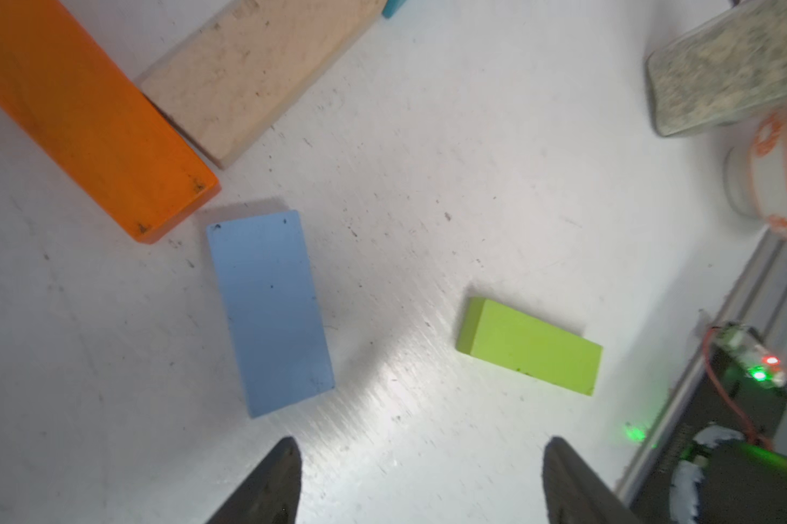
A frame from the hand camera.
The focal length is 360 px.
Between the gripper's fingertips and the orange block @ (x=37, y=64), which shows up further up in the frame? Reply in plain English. In the frame, the orange block @ (x=37, y=64) appears further up.
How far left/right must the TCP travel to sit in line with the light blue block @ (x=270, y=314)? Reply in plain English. Measured left/right from the fingertips, the light blue block @ (x=270, y=314) sits 1.7in left.
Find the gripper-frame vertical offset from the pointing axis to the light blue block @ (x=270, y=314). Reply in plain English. Measured in the wrist cam image, the light blue block @ (x=270, y=314)'s vertical distance from the end effector's aim line is 0.5in up.
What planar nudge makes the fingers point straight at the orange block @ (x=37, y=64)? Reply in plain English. Pointing the fingers straight at the orange block @ (x=37, y=64) calls for a shift of 3.7in left and 3.3in up.
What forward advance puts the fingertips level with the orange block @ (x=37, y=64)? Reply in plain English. Measured along the approach axis, the fingertips are short of the orange block @ (x=37, y=64) by 1.6in.
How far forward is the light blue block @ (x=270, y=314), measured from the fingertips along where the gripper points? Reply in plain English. The gripper's remaining advance to be level with the light blue block @ (x=270, y=314) is 1.4in.
